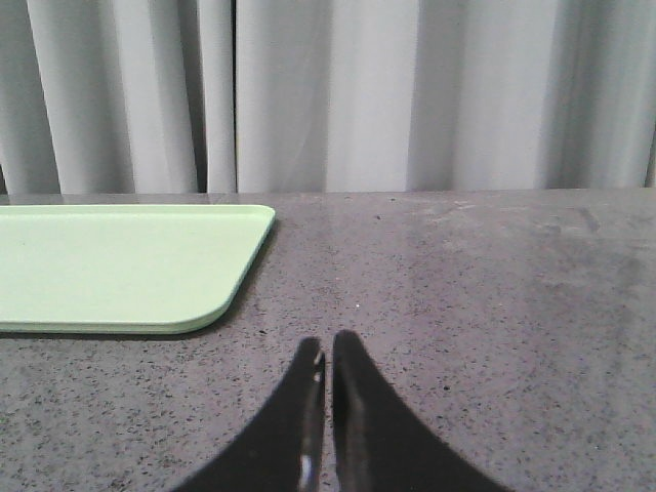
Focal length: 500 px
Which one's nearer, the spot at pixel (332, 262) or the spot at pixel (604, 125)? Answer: the spot at pixel (332, 262)
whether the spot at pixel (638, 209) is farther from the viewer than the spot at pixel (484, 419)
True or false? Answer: true
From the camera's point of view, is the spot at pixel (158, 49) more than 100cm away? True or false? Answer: false
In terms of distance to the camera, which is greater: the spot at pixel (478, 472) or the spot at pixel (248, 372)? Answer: the spot at pixel (248, 372)
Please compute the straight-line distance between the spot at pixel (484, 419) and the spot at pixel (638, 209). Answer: approximately 42.3cm
